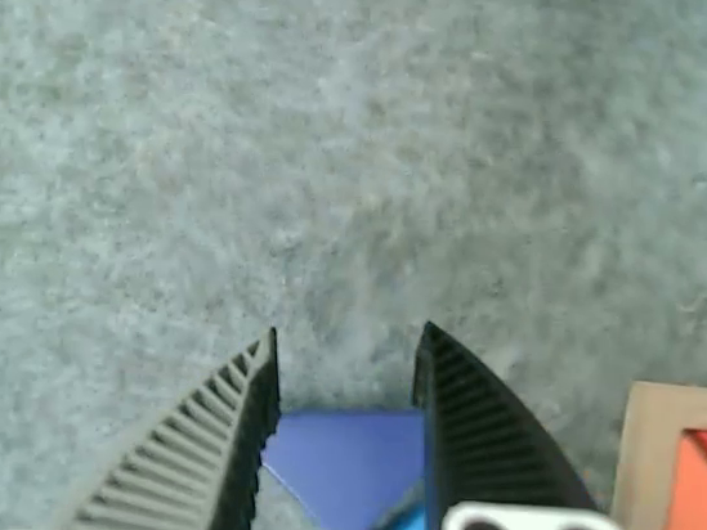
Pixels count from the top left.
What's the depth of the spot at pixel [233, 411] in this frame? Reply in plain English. Around 10.1 cm.
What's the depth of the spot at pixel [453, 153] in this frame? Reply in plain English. Around 15.6 cm.
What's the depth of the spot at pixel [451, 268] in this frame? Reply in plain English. Around 15.6 cm.
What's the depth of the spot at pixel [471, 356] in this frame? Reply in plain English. Around 11.7 cm.
